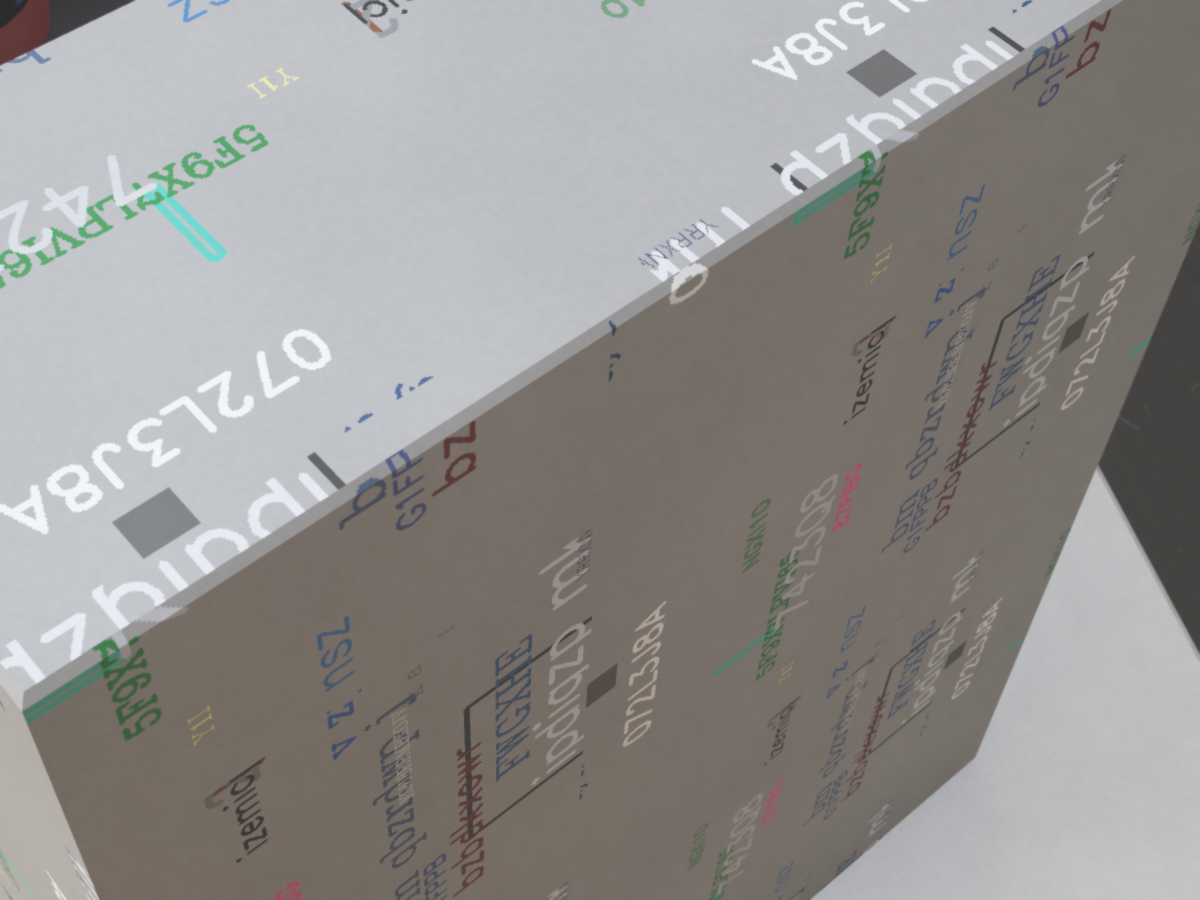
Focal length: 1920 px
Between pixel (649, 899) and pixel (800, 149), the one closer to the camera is pixel (800, 149).
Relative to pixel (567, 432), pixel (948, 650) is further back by 133mm.
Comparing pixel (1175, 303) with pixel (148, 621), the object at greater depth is pixel (1175, 303).
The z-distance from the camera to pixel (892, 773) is 322mm.
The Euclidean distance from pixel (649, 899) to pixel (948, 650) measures 62mm.
